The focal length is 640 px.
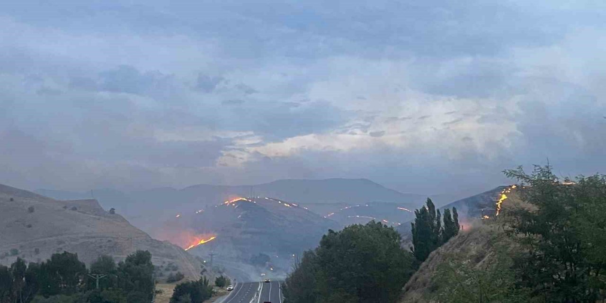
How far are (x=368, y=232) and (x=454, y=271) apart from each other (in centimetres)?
3094

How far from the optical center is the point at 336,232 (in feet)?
191

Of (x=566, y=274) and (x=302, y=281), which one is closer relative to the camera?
(x=566, y=274)

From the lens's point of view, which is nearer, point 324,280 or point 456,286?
point 456,286

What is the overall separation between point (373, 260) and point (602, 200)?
89.0 ft

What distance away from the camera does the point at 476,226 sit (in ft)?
159

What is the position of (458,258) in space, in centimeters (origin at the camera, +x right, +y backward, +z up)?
(725, -2962, -498)

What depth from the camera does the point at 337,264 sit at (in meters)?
49.0

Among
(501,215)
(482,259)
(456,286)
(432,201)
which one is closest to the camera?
(456,286)

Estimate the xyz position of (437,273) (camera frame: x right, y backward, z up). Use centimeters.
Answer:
(472, -2228, -429)

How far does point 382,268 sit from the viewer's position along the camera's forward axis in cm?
4772

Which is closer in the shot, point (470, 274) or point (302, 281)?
point (470, 274)

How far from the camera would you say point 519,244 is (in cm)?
2400

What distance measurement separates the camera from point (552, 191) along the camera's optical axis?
2236cm

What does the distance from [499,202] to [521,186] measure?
417 inches

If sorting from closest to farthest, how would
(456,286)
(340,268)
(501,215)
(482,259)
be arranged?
1. (456,286)
2. (501,215)
3. (482,259)
4. (340,268)

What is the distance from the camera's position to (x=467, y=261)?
24.4 metres

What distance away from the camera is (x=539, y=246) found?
22.5 meters

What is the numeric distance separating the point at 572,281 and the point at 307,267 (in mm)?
51564

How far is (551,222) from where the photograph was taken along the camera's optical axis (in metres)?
22.4

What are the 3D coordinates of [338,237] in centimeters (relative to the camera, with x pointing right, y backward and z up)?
(300, -5328, -720)

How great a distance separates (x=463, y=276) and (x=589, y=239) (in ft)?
13.0

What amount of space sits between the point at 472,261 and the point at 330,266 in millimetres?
14690
